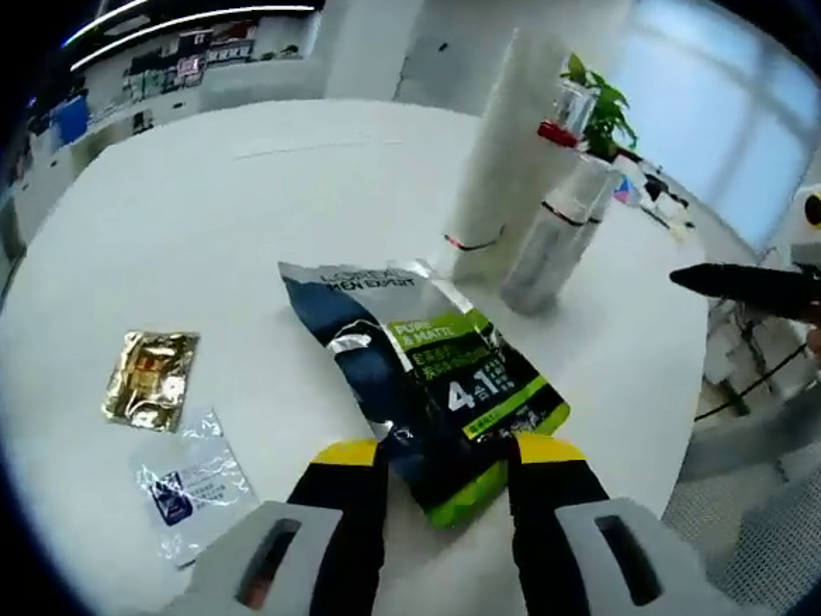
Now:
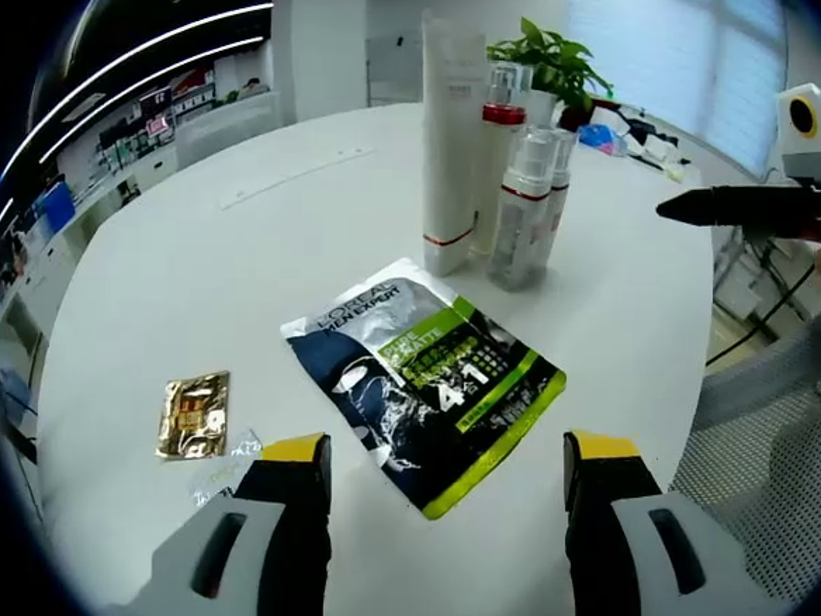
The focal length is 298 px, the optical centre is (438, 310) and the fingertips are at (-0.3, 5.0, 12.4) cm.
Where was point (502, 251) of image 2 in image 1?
[524, 270]
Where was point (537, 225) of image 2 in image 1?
[566, 252]
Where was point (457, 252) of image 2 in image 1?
[474, 261]
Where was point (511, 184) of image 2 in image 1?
[553, 204]
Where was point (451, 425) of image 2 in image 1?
[459, 427]
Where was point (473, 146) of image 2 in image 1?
[522, 157]
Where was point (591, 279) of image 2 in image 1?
[597, 319]
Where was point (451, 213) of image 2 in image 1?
[480, 219]
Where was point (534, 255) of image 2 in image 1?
[555, 281]
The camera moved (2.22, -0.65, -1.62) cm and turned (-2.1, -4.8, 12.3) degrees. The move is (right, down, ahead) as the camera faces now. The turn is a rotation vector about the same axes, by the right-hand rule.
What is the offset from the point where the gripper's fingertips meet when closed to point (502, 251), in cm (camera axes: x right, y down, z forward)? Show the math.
In image 1: (524, 270)
Lens distortion: small
Corrected for the turn = (524, 270) rotated by (2.1, 4.8, -12.3) degrees = (540, 237)
Shift in x = 540 − 502 = 38 px
Pixels from centre = 540 − 438 = 102 px
Depth = (focal length × move right − pixels from centre × move ahead) / shift = (298 × 2.22 − 102 × (-1.62)) / 38 = (661.56 − (-165.24)) / 38 = 826.8 / 38 = 21.8 cm
Right of the camera ≈ 4.9 cm
Down from the camera ≈ -4.5 cm
From the fingertips = (right, down, depth) − fingertips = (4.9, -4.5, 21.8) − (-0.3, 5.0, 12.4) = (5.2, -9.5, 9.4) cm
Between the fingers? no
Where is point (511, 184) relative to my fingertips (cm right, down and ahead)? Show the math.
In image 1: (553, 204)
Lens distortion: too large to triangulate
Estimated depth ≈ 17.2 cm
Right of the camera ≈ 4.6 cm
Down from the camera ≈ -7.9 cm
From the fingertips = (right, down, depth) − fingertips = (4.6, -7.9, 17.2) − (-0.3, 5.0, 12.4) = (4.9, -12.9, 4.8) cm
Between the fingers? no
